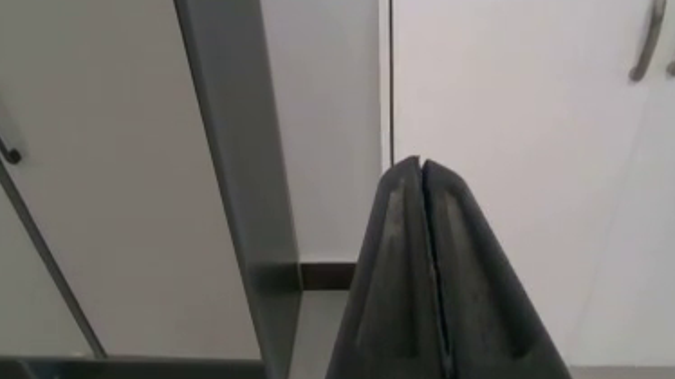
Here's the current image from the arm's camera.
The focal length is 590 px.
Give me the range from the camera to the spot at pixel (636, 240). approx. 30.1in
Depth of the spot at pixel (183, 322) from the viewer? approx. 37.3in
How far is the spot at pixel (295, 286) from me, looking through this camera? approx. 48.6in
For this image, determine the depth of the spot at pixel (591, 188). approx. 28.1in
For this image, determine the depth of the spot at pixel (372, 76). approx. 39.2in
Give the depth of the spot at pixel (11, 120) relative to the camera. approx. 28.1in
